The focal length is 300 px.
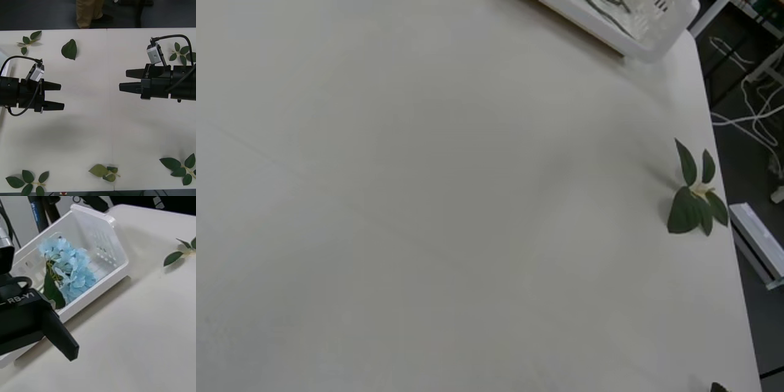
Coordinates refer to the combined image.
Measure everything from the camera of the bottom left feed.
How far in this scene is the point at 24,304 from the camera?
31.5cm

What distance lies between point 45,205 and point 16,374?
68.0 cm

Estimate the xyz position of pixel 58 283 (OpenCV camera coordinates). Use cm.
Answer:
(-8.0, -2.0, 63.1)

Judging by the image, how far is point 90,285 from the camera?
2.171ft

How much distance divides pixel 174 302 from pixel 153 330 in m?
0.064

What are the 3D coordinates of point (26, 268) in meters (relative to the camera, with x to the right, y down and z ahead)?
(-0.186, -0.065, 0.806)

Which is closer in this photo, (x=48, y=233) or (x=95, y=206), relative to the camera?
(x=48, y=233)

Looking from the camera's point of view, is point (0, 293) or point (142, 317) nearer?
point (0, 293)

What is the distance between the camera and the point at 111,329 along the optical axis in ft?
1.786

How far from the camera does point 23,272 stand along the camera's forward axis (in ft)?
2.644

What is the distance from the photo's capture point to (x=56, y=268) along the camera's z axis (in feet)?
2.104

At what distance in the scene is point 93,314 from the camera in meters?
0.612

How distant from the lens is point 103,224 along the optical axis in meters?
0.640

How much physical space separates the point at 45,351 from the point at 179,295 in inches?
10.93

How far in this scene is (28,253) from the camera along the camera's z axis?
79.8 centimetres

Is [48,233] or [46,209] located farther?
[46,209]

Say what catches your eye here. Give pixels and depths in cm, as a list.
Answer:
- blue flowers (65, 265): 66.0 cm

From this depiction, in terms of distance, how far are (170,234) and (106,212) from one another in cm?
38.8
